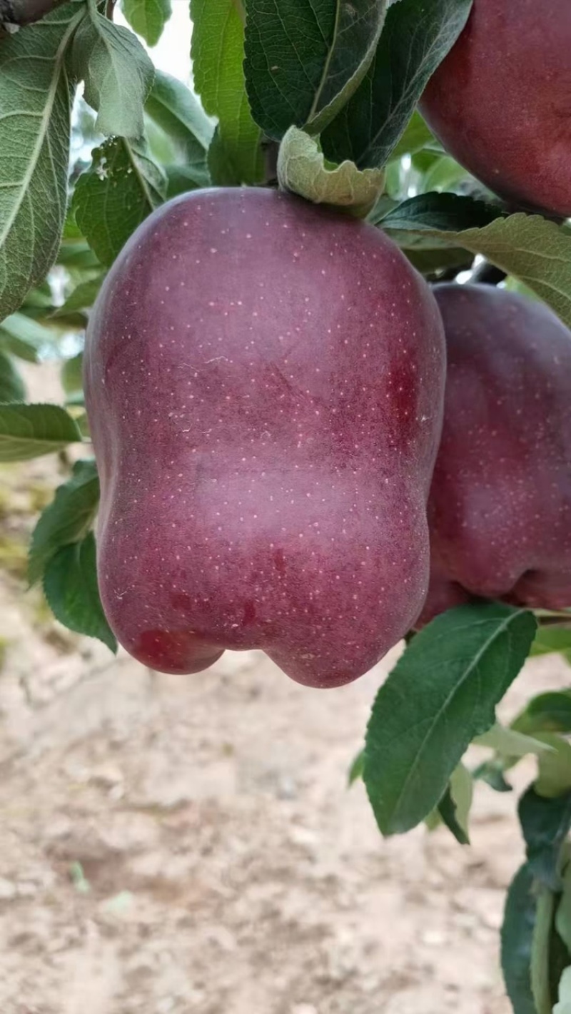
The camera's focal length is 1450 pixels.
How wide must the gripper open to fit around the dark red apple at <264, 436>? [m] Something like 0.06 meters.
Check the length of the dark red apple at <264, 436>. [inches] My estimate is 3 inches.
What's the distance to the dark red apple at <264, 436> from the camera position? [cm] 26 centimeters from the camera.
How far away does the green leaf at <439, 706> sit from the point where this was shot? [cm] 35 centimeters from the camera.
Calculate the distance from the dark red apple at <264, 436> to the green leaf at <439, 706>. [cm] Just about 11 centimeters.
